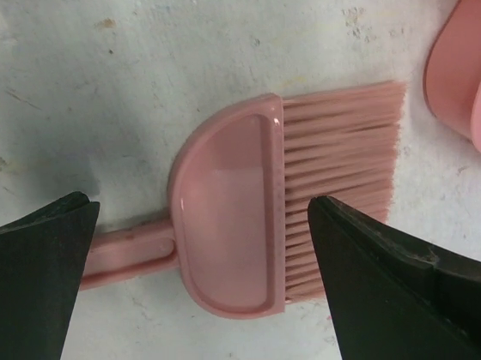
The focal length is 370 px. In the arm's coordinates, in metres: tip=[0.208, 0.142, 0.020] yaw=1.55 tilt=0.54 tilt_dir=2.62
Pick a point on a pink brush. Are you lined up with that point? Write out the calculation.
Pink brush: at (250, 231)
Where the gripper would land: (190, 180)
Error right in the image ≈ 0.031 m
Error up in the image ≈ -0.033 m
Image right, in the arm's axes = (cos(yaw), sin(yaw)) = (cos(1.55), sin(1.55)) = (0.021, 1.000)
Image up, in the arm's axes = (-sin(yaw), cos(yaw)) = (-1.000, 0.021)
Move = error right × image right + error up × image up = 0.031 × (0.021, 1.000) + (-0.033) × (-1.000, 0.021) = (0.034, 0.030) m
New position = tip + move = (0.208, 0.142) + (0.034, 0.030) = (0.242, 0.172) m
Distance to move = √(0.034² + 0.030²) = 0.045 m
Lined up (within 0.02 m)? 0.045 ≥ 0.02, so no
